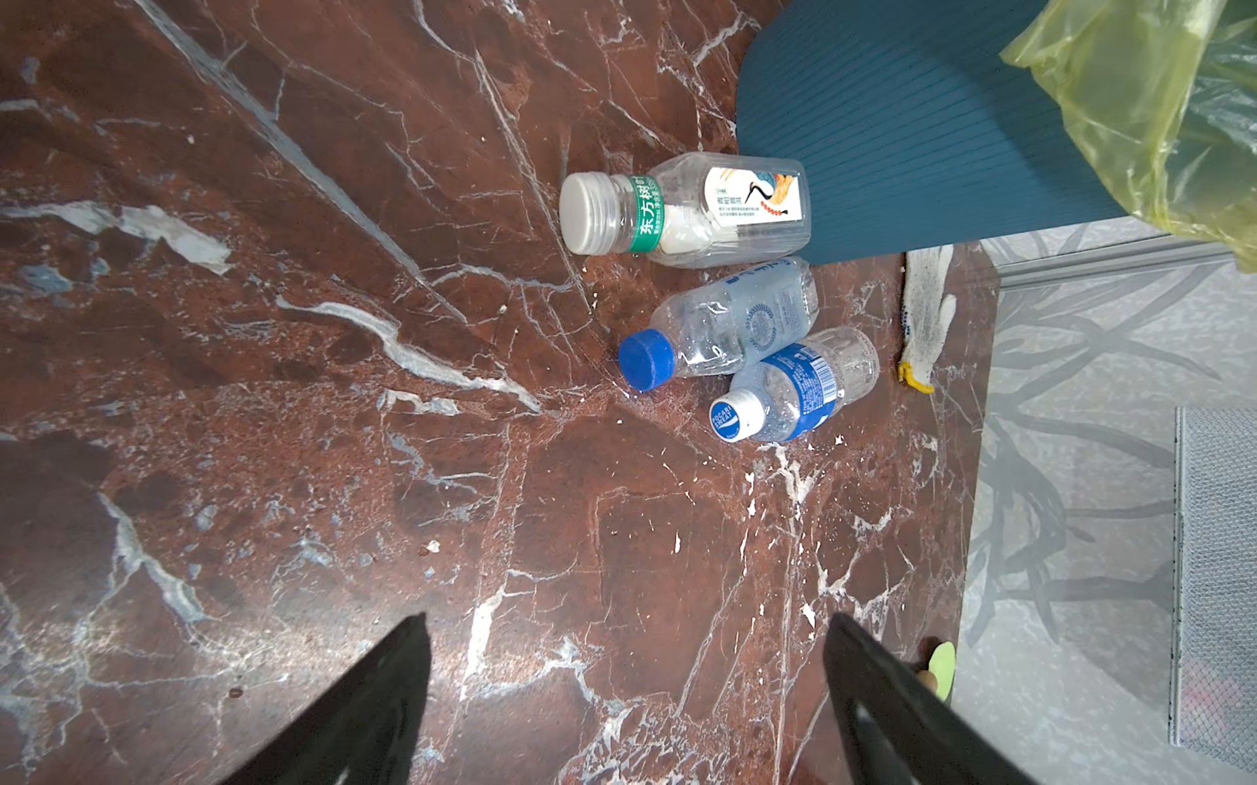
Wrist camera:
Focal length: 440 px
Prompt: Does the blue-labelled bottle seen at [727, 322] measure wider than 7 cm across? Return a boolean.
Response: False

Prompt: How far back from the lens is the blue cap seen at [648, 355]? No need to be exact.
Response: Roughly 25 cm

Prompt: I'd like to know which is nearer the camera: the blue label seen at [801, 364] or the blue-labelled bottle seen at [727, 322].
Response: The blue-labelled bottle

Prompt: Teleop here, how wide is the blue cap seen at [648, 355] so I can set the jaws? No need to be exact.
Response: Roughly 3 cm

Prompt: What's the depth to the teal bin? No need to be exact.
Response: Roughly 26 cm

